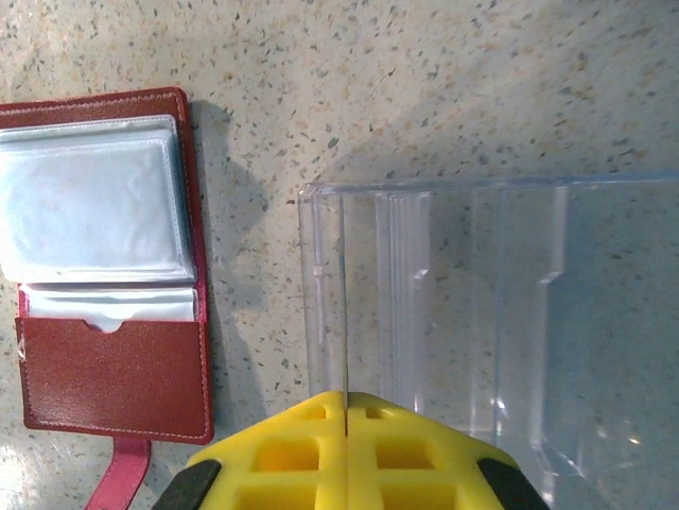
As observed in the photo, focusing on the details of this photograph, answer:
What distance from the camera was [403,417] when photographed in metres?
0.076

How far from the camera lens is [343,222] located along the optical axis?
169 millimetres

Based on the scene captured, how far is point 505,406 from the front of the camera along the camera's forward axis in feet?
0.555

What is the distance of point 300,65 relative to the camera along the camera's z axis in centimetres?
16.3

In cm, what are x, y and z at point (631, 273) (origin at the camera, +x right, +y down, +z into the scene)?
(10.7, 0.5, 15.1)

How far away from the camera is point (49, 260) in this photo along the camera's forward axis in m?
0.188

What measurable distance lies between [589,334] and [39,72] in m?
0.259

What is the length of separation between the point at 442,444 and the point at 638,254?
0.128 m

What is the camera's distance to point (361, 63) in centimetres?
15.8

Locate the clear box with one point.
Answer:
(477, 319)

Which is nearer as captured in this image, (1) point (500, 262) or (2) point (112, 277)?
(1) point (500, 262)

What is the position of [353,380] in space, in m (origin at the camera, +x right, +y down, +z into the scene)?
(0.006, 0.053, 0.180)

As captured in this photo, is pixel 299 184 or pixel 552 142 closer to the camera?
pixel 552 142

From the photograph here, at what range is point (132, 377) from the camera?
7.67 inches

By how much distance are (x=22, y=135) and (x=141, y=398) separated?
13.1 centimetres

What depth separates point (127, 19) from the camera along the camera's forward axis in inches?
6.86

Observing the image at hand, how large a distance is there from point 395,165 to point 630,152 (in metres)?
0.083

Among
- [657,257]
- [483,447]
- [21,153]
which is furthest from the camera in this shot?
[21,153]
